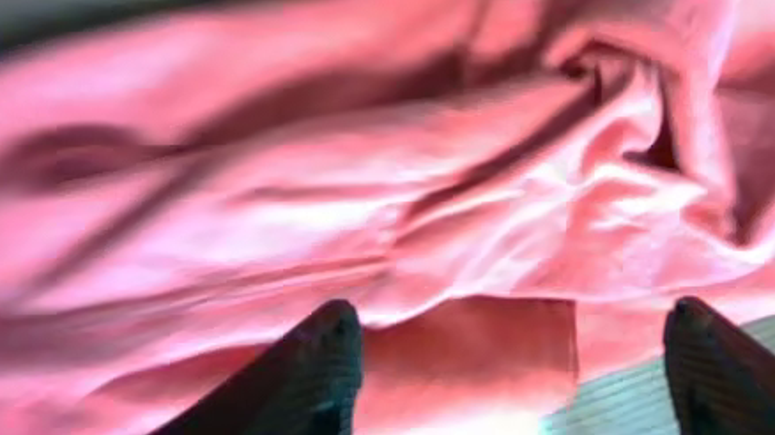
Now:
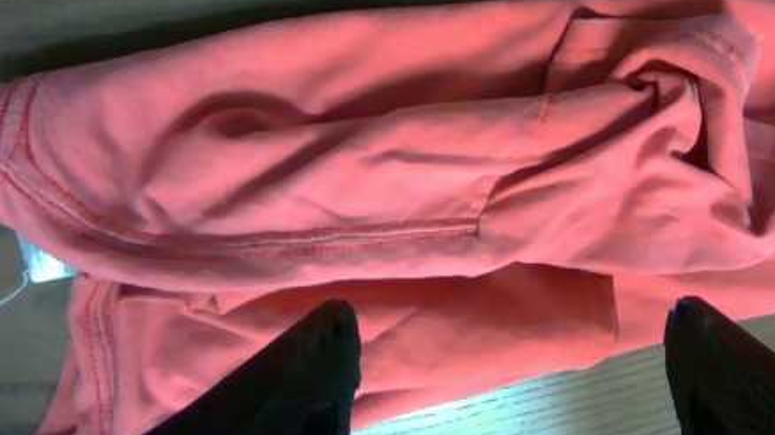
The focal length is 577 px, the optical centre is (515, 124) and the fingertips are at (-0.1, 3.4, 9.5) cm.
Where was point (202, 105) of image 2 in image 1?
[11, 150]
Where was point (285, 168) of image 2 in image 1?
[125, 222]
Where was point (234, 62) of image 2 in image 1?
[42, 91]
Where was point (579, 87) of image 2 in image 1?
[501, 81]
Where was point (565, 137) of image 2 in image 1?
[482, 148]
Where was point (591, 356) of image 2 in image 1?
[548, 398]
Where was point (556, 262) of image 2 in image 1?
[498, 292]
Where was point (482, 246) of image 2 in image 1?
[395, 289]
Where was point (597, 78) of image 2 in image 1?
[522, 68]
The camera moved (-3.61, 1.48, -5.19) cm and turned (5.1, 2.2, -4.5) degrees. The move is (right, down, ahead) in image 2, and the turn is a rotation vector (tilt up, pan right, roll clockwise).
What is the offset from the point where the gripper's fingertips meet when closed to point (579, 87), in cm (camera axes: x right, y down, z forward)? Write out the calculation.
In image 1: (501, 81)
Lens distortion: small
Without the rotation = (501, 81) rotated by (-5.1, -2.2, 4.5) degrees = (480, 131)
Shift in x = 480 - 579 = -99 px
Pixels from centre = 480 - 515 = -35 px
Depth = (focal length · move right - pixels from centre · move ahead) / shift = (577 · (-3.61) - (-35) · (-5.19)) / (-99) = (-2082.97 - 181.65) / (-99) = -2264.62 / (-99) = 22.9 cm
Right of the camera = (x - centre x) · depth / focal length = (579 - 515) · 22.9 / 577 = 2.5 cm
Down from the camera = (y - centre y) · depth / focal length = (87 - 124) · 22.9 / 577 = -1.5 cm
Offset = (right, down, depth) - fingertips = (2.5, -1.5, 22.9) - (-0.1, 3.4, 9.5) = (2.6, -4.9, 13.4) cm
Between the fingers? no
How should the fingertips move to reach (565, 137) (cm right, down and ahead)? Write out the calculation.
In image 1: (482, 148)
Lens distortion: small
Without the rotation = (482, 148) rotated by (-5.1, -2.2, 4.5) degrees = (456, 196)
Shift in x = 456 - 565 = -109 px
Pixels from centre = 456 - 515 = -59 px
Depth = (focal length · move right - pixels from centre · move ahead) / shift = (577 · (-3.61) - (-59) · (-5.19)) / (-109) = (-2082.97 - 306.21) / (-109) = -2389.18 / (-109) = 21.9 cm
Right of the camera = (x - centre x) · depth / focal length = (565 - 515) · 21.9 / 577 = 1.9 cm
Down from the camera = (y - centre y) · depth / focal length = (137 - 124) · 21.9 / 577 = 0.5 cm
Offset = (right, down, depth) - fingertips = (1.9, 0.5, 21.9) - (-0.1, 3.4, 9.5) = (2.0, -2.9, 12.4) cm
Between the fingers? no
